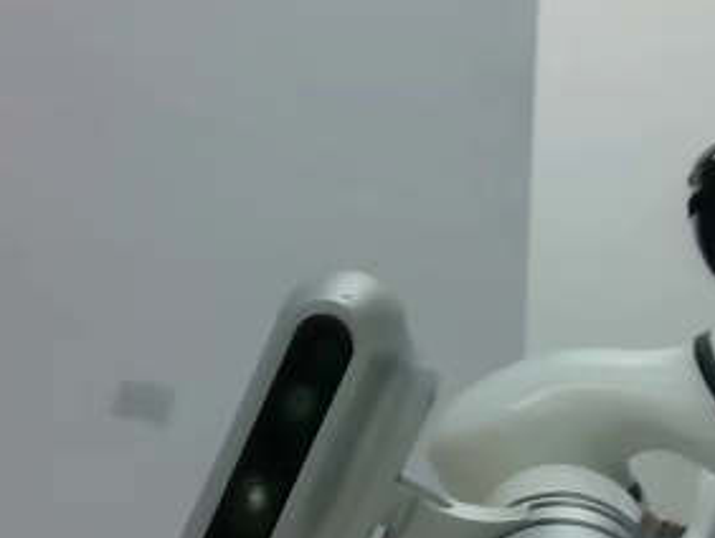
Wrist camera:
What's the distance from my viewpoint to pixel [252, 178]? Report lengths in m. 0.837
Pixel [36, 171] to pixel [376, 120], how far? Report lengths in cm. 18.7
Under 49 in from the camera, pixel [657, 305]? nope
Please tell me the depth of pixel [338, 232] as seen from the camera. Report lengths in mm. 832
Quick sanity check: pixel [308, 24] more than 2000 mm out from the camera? nope
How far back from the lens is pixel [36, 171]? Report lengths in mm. 844
